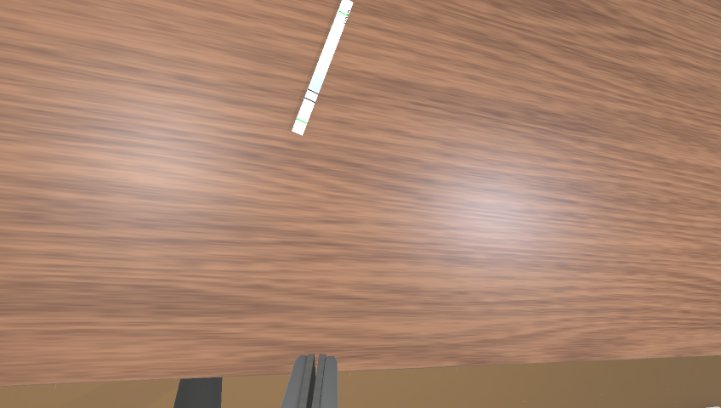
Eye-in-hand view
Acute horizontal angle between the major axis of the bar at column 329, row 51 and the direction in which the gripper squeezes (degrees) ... 69 degrees
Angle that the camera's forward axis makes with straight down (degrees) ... 19 degrees
